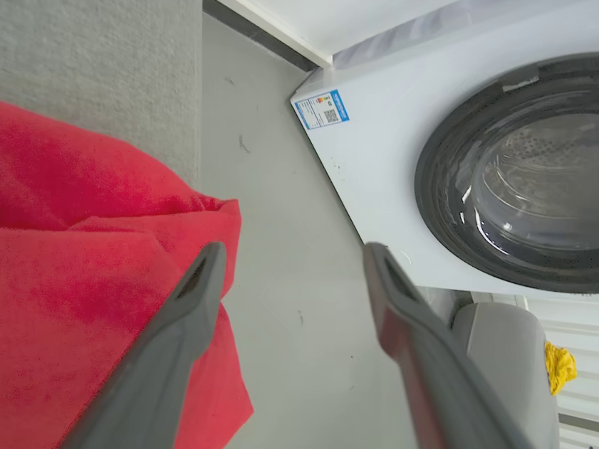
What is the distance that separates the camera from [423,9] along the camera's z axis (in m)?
0.649

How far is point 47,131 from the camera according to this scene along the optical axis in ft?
0.368

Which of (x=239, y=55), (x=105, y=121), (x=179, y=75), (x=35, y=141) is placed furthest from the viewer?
(x=239, y=55)

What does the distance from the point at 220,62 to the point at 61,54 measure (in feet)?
1.880

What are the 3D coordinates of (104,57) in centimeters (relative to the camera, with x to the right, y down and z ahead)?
(-8.7, -7.5, 15.3)

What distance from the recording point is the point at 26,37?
127 millimetres

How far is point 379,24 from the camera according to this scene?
0.699 m

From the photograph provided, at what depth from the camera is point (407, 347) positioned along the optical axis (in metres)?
0.077

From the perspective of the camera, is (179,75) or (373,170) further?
(373,170)

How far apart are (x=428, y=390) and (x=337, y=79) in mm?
723

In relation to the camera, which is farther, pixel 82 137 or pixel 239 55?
pixel 239 55

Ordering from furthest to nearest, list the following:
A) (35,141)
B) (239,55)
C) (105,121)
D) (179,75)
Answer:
(239,55), (179,75), (105,121), (35,141)

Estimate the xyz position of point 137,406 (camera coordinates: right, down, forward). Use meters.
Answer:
(-0.029, 0.032, 0.060)

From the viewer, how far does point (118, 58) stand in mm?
159

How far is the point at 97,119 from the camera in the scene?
14.8 centimetres

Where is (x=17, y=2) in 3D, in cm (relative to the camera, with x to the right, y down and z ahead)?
(-10.6, -8.3, 12.5)

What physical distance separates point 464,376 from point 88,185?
128mm

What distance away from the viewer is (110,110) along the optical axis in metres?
0.154

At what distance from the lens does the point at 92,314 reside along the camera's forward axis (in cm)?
11.6

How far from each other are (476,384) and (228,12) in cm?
72.1

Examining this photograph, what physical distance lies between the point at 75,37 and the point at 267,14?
1.921 ft

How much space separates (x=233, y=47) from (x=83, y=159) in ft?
2.189

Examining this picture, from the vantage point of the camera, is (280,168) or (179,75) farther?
(280,168)
